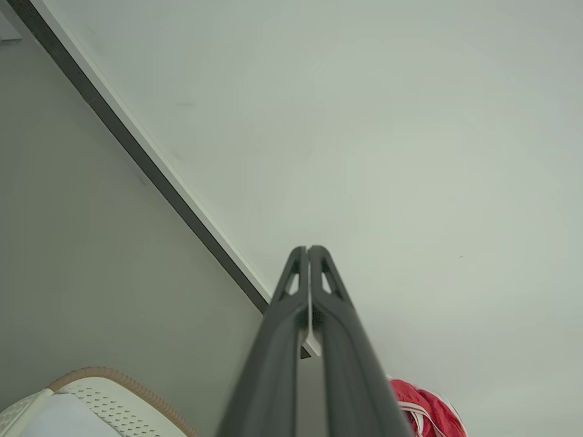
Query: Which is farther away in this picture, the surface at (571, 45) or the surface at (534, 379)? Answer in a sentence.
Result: As for the surface at (571, 45) and the surface at (534, 379), the farther away is the surface at (534, 379).
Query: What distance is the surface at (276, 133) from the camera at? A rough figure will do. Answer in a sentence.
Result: The depth of the surface at (276, 133) is 25 inches.
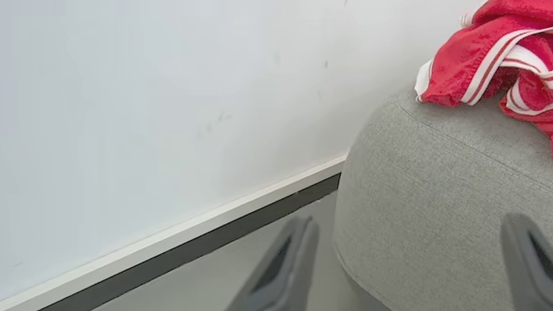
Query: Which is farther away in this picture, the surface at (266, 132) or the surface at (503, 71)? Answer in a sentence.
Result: As for the surface at (266, 132) and the surface at (503, 71), the farther away is the surface at (266, 132).
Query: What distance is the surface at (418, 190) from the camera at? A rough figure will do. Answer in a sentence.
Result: The depth of the surface at (418, 190) is 17 inches.
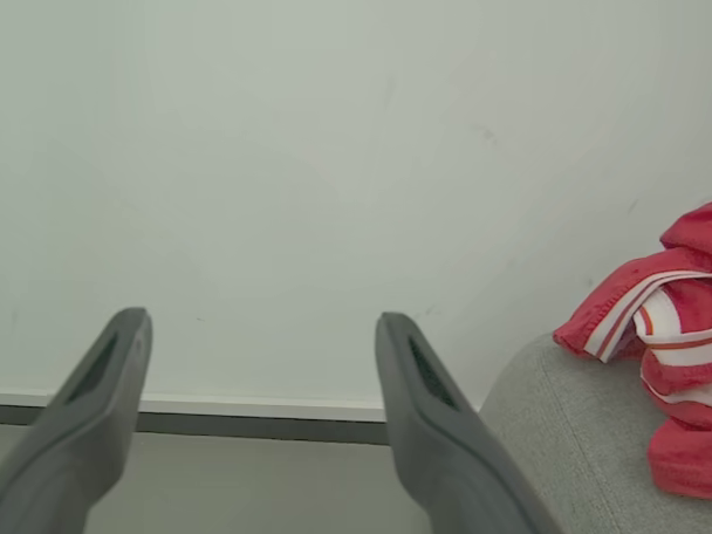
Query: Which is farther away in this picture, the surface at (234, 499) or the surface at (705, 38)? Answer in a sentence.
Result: As for the surface at (234, 499) and the surface at (705, 38), the farther away is the surface at (234, 499).
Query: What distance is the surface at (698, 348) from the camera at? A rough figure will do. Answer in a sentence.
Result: The depth of the surface at (698, 348) is 12 inches.
